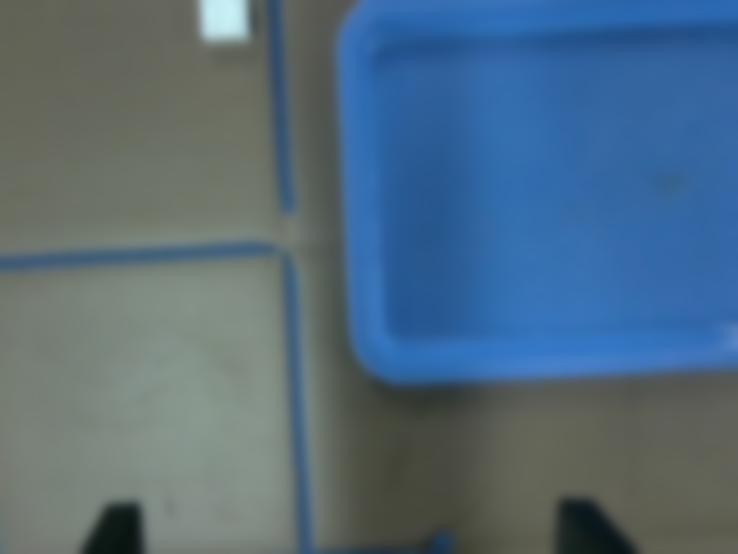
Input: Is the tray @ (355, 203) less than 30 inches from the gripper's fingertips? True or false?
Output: True.
